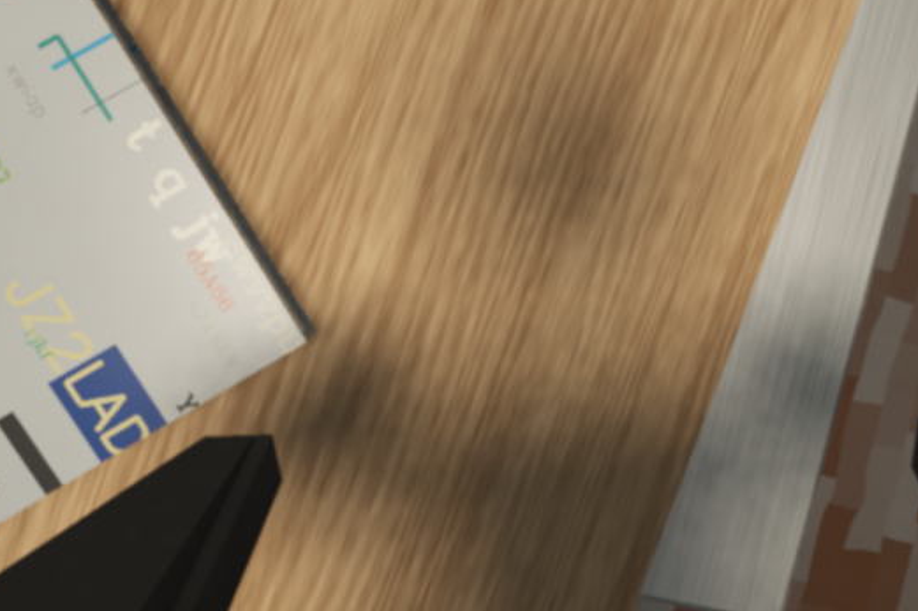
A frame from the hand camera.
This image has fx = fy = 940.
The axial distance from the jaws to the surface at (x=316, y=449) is 89 millimeters.
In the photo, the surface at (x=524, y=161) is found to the left of the gripper.
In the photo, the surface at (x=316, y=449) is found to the left of the gripper.
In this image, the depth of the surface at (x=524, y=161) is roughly 222 millimeters.
